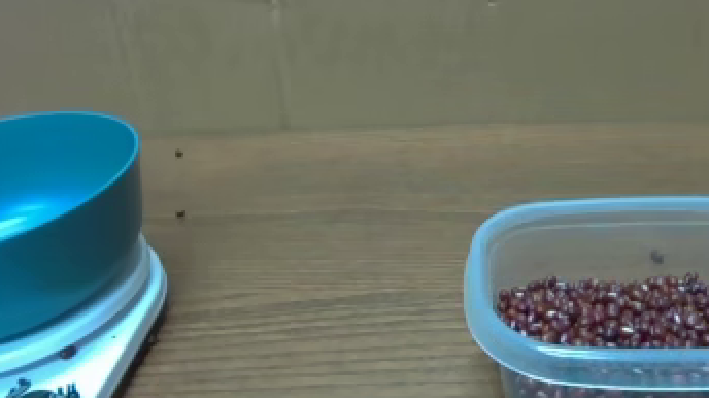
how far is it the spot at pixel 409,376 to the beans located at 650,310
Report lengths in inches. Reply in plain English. Straight line: 4.9 inches.
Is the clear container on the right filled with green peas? No, the clear container holds small dark red beans.
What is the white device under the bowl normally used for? Weighing things
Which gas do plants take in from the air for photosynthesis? Carbon dioxide
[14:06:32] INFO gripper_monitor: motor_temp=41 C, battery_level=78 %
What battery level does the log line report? 78 %
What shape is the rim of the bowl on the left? Round
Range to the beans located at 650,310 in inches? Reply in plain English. Roughly 11.9 inches.
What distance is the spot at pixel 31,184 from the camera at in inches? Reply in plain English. Maybe 17.6 inches.
